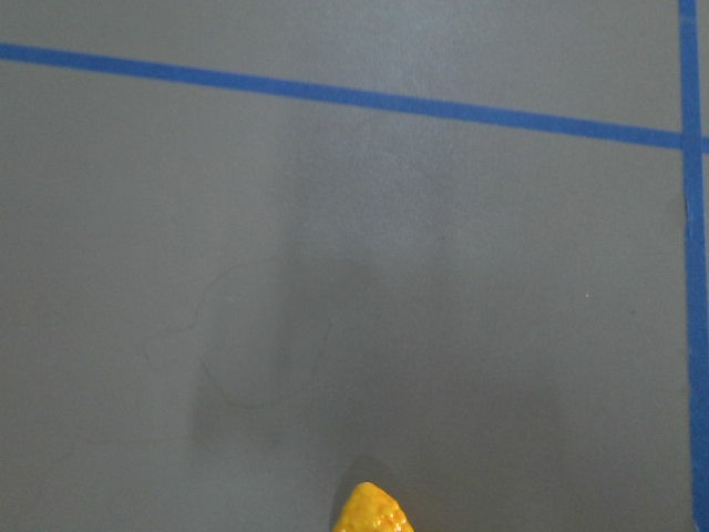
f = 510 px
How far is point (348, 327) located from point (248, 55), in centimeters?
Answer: approx. 15.5 cm
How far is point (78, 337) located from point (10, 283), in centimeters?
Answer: approx. 4.3 cm
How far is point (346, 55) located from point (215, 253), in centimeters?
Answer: approx. 12.7 cm
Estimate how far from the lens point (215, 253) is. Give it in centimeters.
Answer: approx. 24.4 cm
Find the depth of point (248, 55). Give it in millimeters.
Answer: approx. 273 mm
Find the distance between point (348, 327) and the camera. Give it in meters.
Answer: approx. 0.237 m
